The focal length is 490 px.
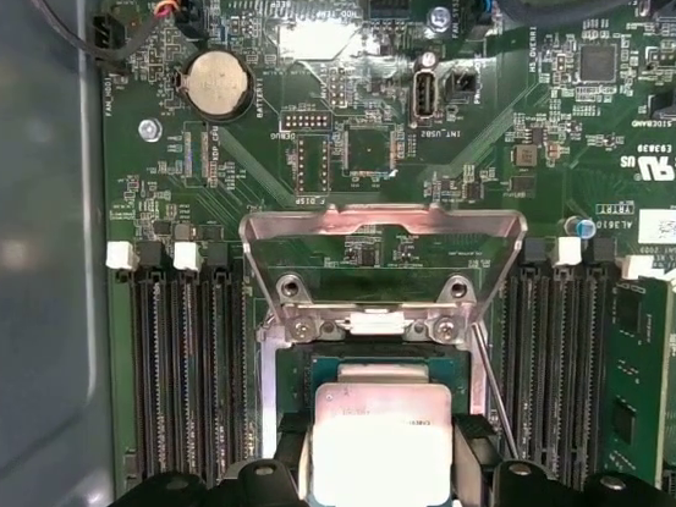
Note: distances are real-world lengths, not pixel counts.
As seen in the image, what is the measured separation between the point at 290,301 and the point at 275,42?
86 millimetres

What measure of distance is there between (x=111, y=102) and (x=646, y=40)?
0.581ft

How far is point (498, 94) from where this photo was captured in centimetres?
15.6

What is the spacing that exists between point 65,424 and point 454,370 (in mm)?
122

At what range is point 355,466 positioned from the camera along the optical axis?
0.146 meters

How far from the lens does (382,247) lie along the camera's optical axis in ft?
0.531

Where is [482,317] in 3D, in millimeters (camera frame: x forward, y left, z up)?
(162, -49, -21)

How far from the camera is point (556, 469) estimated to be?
6.45 inches

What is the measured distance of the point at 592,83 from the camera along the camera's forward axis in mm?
154

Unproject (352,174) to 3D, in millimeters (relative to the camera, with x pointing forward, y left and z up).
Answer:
(160, -5, 26)

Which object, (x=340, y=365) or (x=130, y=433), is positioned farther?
(x=130, y=433)

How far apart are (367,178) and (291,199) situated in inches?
1.03

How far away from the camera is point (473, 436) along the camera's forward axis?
131 mm

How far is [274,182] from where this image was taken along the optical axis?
6.36 inches

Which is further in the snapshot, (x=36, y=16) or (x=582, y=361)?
(x=582, y=361)

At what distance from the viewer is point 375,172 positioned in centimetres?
16.0

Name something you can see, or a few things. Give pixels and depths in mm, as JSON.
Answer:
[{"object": "socket", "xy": [291, 374], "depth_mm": 166}]
